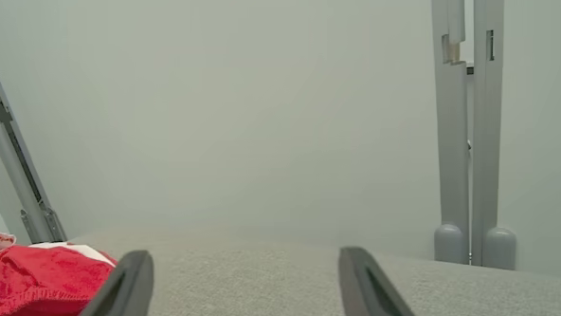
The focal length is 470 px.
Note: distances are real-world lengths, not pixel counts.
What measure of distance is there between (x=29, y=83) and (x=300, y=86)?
0.70 meters

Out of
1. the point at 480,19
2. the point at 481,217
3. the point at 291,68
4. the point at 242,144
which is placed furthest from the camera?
the point at 242,144

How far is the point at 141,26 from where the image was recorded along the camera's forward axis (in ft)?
2.83

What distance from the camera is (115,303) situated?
8.8cm

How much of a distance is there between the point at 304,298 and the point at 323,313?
0.091 feet

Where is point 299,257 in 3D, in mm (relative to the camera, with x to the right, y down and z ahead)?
(19, 97, 451)

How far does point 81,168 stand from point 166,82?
0.38 metres

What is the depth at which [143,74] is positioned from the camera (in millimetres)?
894

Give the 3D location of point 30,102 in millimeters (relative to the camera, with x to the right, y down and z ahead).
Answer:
(-604, -138, 1103)

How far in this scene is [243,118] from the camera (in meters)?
0.82

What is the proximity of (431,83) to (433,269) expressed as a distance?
32.9 cm

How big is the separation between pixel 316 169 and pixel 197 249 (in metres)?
0.33

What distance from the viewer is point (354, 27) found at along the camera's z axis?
2.234 feet

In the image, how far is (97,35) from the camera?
0.92 meters

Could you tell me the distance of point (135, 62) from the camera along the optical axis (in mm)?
894

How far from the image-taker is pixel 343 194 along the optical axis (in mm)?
774

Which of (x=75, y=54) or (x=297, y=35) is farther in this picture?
(x=75, y=54)

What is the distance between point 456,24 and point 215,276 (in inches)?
17.03

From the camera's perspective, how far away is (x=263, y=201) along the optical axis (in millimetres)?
857

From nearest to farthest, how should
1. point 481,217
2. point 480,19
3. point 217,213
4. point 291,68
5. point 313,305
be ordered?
point 313,305
point 480,19
point 481,217
point 291,68
point 217,213

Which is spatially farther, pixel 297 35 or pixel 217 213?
pixel 217 213

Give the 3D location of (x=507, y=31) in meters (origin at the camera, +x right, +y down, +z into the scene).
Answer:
(0.262, -0.143, 0.595)

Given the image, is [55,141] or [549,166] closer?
[549,166]
